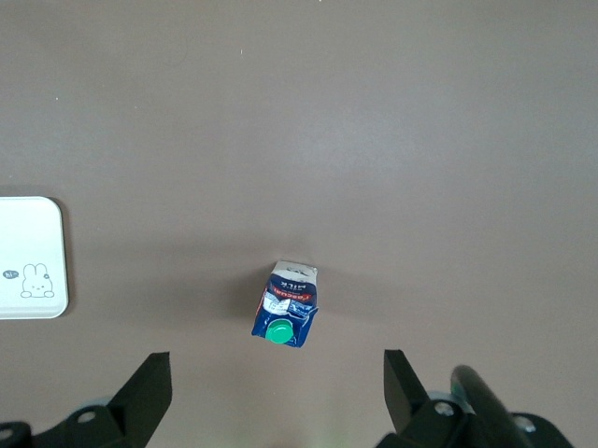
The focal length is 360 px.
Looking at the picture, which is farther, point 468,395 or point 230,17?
point 230,17

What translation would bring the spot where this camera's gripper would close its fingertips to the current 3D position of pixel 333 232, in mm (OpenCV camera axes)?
(67, -47, 482)

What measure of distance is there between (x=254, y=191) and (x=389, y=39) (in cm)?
34.5

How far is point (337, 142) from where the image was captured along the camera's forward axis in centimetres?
62.7

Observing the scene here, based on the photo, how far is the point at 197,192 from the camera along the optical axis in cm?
63.7

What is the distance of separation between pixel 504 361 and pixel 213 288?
56.0 centimetres

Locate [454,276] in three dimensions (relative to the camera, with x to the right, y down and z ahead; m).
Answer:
(0.279, 0.093, 0.655)

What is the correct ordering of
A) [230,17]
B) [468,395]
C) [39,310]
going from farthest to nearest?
[39,310] → [230,17] → [468,395]

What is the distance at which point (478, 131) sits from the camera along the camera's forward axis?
0.62m

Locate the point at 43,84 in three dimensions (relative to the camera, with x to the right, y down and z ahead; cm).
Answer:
(-44.3, -24.3, 61.5)

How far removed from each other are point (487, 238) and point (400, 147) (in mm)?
228

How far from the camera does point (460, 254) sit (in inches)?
25.61

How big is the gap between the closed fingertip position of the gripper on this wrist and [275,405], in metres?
0.59

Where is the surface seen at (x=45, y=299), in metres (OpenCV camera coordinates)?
(-0.467, 0.135, 0.653)

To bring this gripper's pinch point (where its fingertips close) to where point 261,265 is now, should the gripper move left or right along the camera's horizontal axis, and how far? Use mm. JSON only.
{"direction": "left", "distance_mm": 61}

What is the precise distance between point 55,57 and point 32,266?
369 mm

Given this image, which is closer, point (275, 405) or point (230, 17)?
point (230, 17)

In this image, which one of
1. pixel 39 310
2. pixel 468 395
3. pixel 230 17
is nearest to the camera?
pixel 468 395

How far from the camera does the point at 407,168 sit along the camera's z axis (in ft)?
2.08

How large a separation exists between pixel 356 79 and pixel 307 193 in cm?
21.1

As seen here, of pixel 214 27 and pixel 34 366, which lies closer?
pixel 214 27

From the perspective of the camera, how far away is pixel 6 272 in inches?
25.51

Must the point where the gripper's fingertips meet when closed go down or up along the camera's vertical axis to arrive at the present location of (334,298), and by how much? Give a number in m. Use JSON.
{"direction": "down", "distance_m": 0.073}

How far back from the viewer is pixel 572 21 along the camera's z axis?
0.60 meters

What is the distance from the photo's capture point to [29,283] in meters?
0.65

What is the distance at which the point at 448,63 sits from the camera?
0.61 meters

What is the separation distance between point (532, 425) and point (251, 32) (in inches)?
25.69
